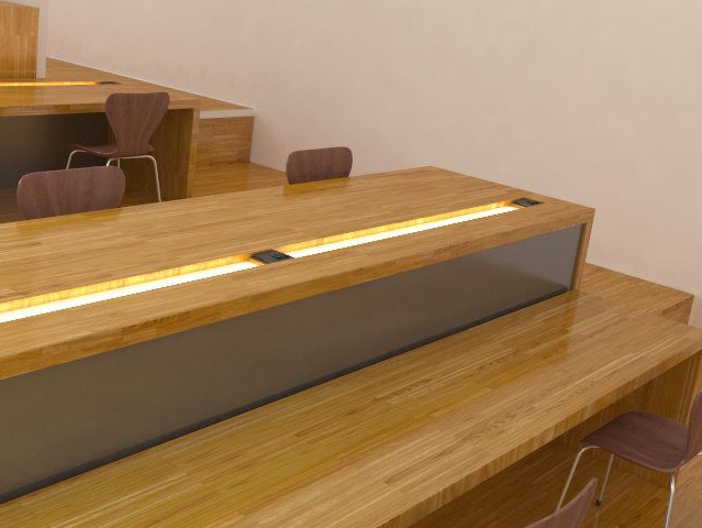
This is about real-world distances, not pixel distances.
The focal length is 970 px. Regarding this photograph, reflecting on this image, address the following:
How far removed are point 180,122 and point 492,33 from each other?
5.97 feet

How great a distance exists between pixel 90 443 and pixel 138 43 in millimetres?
5802

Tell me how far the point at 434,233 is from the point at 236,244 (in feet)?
2.30

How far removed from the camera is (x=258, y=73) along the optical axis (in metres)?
6.63

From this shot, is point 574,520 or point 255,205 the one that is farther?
point 255,205

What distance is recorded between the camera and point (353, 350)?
2.74m

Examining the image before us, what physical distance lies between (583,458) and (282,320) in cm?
181

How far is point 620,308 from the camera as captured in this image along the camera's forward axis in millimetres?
3641

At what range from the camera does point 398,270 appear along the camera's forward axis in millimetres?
2788

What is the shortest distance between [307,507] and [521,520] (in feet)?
4.78

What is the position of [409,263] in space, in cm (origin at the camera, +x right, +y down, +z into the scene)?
(17, 0, 283)

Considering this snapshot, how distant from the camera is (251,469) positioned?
2.16 m

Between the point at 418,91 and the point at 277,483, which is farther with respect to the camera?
the point at 418,91

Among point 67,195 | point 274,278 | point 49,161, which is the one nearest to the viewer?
point 274,278

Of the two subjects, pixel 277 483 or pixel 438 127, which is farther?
pixel 438 127

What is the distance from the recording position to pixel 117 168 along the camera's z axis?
9.92ft

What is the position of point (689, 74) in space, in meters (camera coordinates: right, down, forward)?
(1.66, -0.93, 4.86)

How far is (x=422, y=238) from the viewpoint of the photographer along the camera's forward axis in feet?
9.88

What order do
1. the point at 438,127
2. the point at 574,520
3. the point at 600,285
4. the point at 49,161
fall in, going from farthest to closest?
the point at 438,127, the point at 49,161, the point at 600,285, the point at 574,520

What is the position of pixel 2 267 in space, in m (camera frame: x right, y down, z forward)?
(-0.82, 0.01, 2.26)

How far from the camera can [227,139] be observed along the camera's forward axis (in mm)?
6577

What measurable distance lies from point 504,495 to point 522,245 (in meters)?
0.86

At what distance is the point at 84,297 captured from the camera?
2.20m
